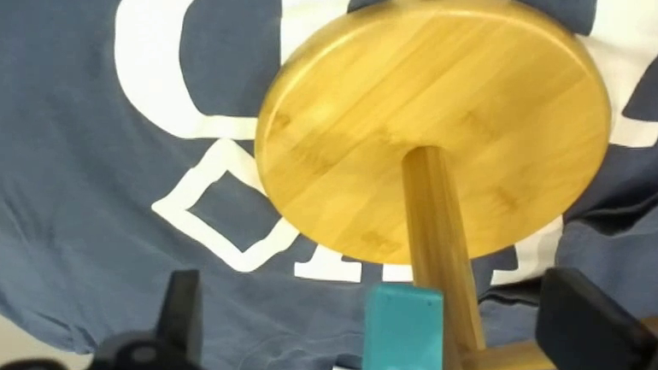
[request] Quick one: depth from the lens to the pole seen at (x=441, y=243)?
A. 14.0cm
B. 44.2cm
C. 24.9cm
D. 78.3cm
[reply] C.
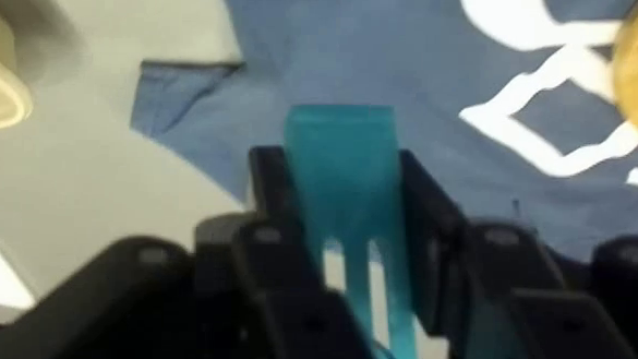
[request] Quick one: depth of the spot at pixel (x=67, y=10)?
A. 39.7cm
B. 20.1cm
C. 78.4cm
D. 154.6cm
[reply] A.
